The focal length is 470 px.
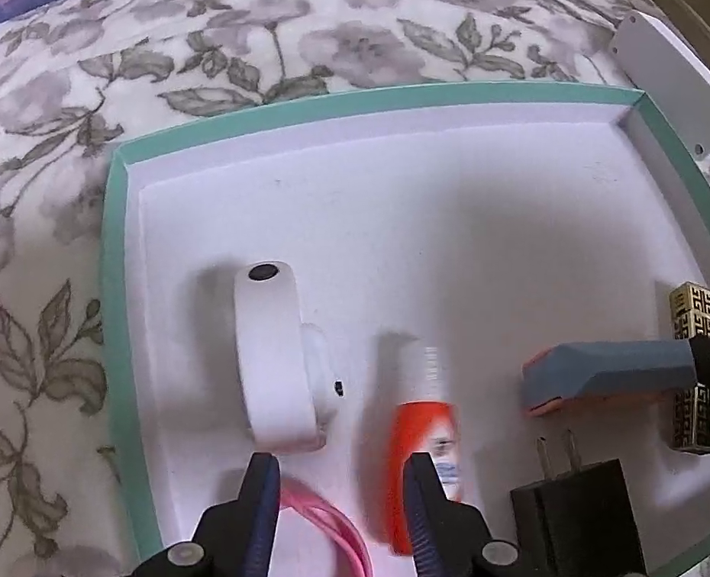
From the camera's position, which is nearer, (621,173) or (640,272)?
(640,272)

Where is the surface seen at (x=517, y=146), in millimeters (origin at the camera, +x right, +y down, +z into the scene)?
(85, -77, 231)

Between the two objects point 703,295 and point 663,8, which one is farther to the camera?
point 663,8

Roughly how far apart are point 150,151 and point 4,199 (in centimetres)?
10.4

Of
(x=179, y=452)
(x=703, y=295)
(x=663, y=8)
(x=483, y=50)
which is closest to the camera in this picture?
(x=179, y=452)

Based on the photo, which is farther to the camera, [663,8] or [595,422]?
[663,8]

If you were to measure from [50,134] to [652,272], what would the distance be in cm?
34.1

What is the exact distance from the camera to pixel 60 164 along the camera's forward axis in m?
0.216

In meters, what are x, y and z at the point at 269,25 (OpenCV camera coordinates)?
(-0.053, -0.173, 0.268)

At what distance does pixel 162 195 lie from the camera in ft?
0.672

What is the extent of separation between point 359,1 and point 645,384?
0.932ft

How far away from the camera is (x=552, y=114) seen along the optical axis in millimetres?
236

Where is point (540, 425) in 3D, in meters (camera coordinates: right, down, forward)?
(0.074, 0.053, 0.170)

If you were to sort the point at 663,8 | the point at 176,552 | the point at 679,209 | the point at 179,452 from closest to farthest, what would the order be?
the point at 176,552, the point at 179,452, the point at 679,209, the point at 663,8

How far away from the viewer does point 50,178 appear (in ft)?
0.695

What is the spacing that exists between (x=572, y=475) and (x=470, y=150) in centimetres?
15.9

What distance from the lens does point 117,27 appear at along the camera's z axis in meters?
0.271

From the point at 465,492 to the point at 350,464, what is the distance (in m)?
0.044

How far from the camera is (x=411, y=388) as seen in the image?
0.566 ft

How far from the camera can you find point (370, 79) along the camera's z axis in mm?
248

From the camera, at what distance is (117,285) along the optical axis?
0.163 m

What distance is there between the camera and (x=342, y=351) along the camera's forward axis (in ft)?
0.585

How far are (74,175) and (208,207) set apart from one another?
0.284 feet
